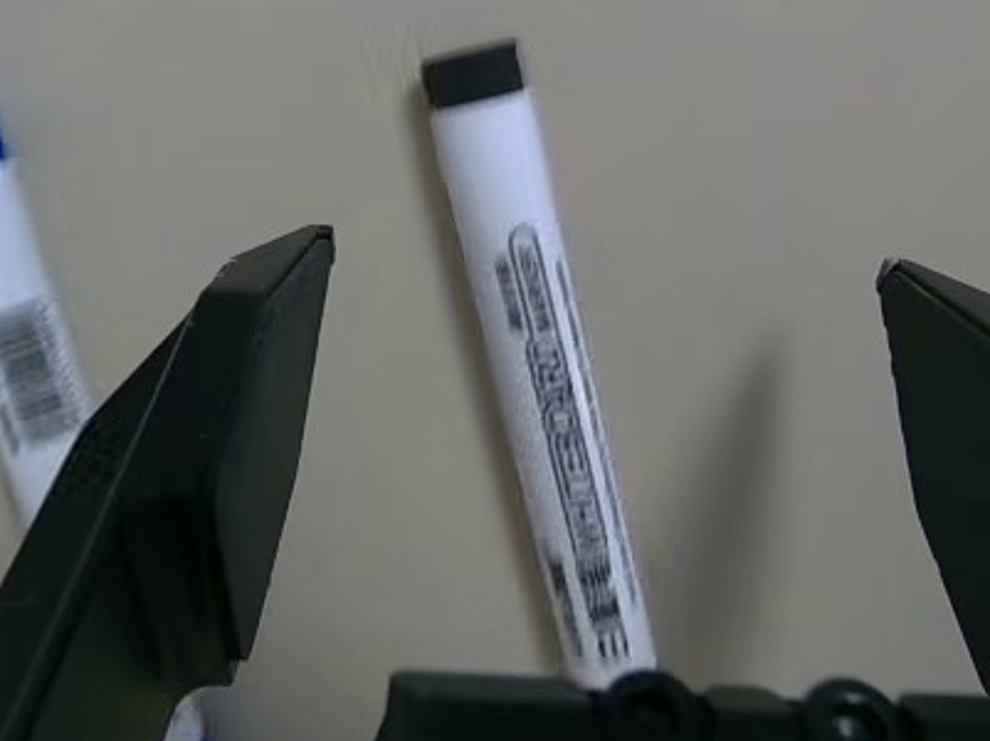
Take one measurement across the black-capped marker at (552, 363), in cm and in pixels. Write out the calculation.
Physical size: about 1.5 cm
Edge pixels: (492, 377), (588, 355)
Size in pixels = sqrt((588 - 492)^2 + (377 - 355)^2) = 98 px
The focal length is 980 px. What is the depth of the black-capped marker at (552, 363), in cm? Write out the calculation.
Depth = focal length * physical size / size in pixels = 980 * 1.5 / 98 = 15.0 cm
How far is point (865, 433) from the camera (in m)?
0.17
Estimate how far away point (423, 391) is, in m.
0.16
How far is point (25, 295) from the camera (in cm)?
13.8
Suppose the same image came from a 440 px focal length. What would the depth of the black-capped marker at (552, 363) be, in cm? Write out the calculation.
Depth = focal length * physical size / size in pixels = 440 * 1.5 / 98 = 6.7 cm
